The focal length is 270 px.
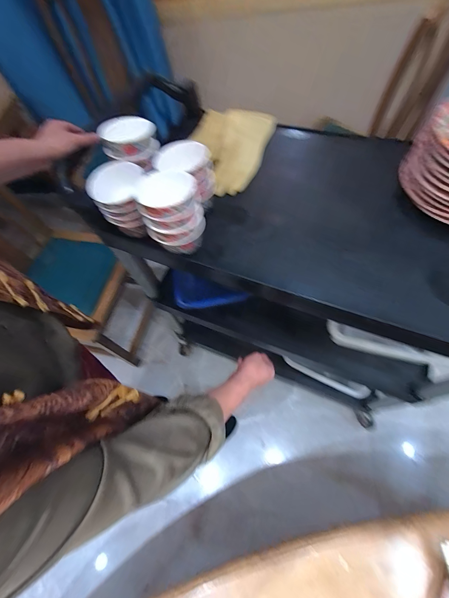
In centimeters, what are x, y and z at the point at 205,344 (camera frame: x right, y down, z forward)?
(-8.2, 19.3, 114.7)

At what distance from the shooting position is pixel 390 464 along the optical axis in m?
1.02

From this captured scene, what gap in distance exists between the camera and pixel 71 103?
1238 millimetres

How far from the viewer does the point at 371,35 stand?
990 millimetres

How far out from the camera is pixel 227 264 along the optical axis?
52.8 cm

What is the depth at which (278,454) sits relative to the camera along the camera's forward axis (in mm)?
1072

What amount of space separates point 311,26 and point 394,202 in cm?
102.8

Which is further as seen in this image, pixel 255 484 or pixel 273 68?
pixel 273 68

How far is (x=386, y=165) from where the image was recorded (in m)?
0.60

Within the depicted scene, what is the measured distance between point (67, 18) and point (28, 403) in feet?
4.83

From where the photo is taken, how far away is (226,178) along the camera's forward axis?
0.63m

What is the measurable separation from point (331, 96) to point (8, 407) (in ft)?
5.10

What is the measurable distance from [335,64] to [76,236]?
4.249 feet

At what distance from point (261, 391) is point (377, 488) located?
52.4cm

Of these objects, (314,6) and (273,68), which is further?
(273,68)

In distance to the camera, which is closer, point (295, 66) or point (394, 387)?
point (394, 387)

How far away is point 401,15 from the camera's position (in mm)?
905

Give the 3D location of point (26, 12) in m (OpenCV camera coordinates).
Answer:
(-0.749, -1.088, 1.020)

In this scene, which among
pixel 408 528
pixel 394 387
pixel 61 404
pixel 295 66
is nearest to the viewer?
pixel 61 404

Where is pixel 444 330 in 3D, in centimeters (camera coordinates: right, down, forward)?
(35.2, 5.1, 42.9)

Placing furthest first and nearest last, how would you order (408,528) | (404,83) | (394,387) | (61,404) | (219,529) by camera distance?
(219,529) > (404,83) > (394,387) > (408,528) > (61,404)

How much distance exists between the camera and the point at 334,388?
0.95 meters

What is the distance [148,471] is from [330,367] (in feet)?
1.95
